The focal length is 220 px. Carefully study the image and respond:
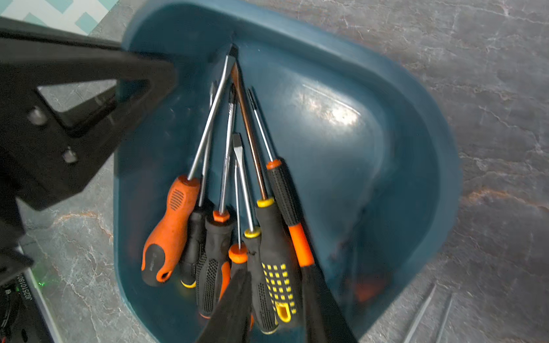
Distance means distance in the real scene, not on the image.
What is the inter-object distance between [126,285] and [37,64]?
0.162 metres

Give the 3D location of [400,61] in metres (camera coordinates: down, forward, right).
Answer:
(-0.118, 0.248, 0.145)

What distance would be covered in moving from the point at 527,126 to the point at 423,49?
0.121 meters

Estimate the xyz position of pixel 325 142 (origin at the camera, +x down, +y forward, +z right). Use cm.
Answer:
(-1.9, 15.1, 3.5)

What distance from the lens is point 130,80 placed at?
118mm

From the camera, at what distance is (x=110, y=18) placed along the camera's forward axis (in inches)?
15.38

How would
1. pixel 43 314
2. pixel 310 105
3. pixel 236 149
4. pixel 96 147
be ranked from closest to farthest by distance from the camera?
pixel 96 147
pixel 310 105
pixel 236 149
pixel 43 314

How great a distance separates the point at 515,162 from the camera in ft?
0.673

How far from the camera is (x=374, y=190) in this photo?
143 millimetres

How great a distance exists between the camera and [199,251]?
192 millimetres

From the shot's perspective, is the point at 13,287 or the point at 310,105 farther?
the point at 13,287

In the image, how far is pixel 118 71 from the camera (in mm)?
108

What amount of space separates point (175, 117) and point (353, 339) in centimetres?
16.0

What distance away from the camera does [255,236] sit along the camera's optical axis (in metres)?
0.176

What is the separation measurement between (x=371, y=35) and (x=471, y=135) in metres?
0.151

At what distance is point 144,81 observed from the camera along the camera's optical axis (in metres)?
0.125

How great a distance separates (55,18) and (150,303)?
49.6 centimetres

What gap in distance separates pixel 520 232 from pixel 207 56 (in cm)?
28.7

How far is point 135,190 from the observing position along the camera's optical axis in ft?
0.539

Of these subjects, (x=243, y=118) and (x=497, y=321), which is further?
(x=497, y=321)

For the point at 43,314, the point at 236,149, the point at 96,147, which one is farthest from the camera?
the point at 43,314

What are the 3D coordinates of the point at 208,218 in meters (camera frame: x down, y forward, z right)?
(0.036, 0.184, -0.054)

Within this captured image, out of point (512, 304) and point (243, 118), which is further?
point (512, 304)
